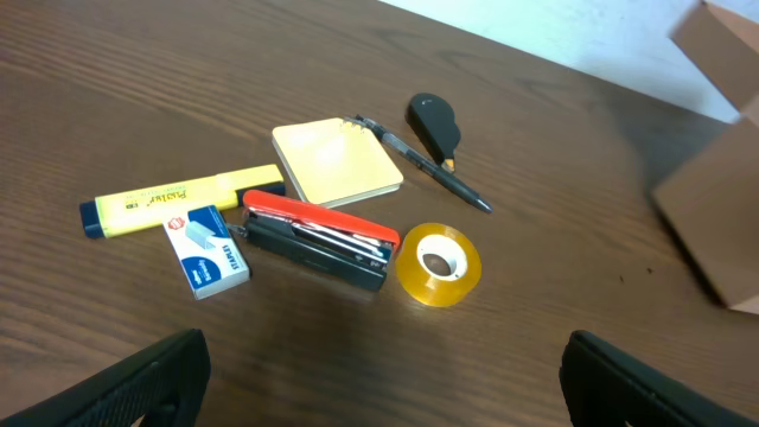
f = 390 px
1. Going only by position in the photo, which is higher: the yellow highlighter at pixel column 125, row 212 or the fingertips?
The yellow highlighter at pixel column 125, row 212.
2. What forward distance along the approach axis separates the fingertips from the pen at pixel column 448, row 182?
23.1 centimeters.
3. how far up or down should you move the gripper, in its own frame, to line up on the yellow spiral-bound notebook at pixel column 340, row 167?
2.6 centimeters down.
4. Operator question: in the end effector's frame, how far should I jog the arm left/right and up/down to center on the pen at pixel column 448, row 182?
5.6 centimeters to the right and 4.6 centimeters down.
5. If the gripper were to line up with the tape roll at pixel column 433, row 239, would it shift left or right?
Right.
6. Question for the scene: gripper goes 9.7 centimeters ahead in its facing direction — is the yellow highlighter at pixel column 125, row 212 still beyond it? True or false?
True.
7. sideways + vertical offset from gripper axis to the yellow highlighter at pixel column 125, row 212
14.8 centimeters to the left and 2.5 centimeters down.
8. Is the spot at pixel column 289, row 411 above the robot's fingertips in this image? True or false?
False.
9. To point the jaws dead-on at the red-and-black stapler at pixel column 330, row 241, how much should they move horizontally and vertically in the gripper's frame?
3.2 centimeters to the left and 5.0 centimeters down.
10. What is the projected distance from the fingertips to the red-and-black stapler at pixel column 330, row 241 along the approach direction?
13.9 centimeters.
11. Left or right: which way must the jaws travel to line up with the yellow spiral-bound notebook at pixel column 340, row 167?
Left.
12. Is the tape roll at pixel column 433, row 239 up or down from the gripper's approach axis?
Down.
